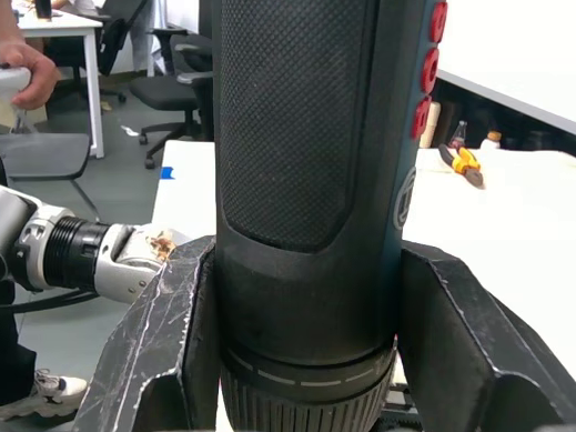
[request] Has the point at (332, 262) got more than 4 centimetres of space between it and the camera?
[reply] yes
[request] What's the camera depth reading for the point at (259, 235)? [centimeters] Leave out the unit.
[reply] 7.3
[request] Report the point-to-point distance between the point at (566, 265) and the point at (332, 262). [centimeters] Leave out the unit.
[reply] 55.7
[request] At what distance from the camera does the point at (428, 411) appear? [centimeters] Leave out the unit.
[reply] 7.5
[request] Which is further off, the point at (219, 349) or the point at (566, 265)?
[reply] point at (566, 265)
